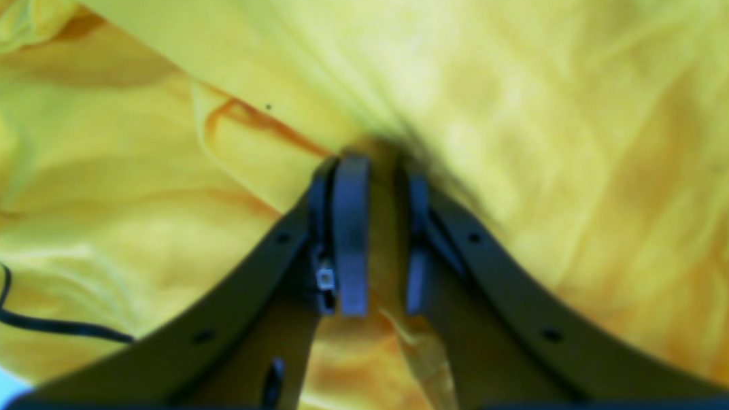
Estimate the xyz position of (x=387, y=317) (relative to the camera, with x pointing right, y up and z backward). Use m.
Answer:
(0.007, -0.034, -0.112)

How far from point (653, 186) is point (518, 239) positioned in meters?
0.042

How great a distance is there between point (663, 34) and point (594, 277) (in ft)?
0.228

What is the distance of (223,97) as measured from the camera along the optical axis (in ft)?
0.374

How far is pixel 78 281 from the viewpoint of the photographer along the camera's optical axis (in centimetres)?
12.1

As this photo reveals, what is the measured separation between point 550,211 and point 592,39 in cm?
4.9

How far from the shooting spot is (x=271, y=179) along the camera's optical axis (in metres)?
0.115

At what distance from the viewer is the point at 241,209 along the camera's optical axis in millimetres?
118

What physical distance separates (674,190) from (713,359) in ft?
0.167

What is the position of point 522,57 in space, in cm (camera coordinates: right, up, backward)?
(4.5, 4.2, -10.3)

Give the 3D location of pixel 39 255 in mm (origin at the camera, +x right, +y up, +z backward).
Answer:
(-99, -15, -117)

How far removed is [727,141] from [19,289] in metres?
0.217

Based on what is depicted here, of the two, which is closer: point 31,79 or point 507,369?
point 507,369

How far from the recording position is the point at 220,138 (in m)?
0.115

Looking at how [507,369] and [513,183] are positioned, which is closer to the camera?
[507,369]

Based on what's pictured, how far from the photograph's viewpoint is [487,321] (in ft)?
0.215

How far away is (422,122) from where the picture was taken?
0.339ft

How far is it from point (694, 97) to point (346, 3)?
10.0 cm

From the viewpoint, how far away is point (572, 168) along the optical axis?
0.103 m

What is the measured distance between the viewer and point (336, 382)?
4.61 inches
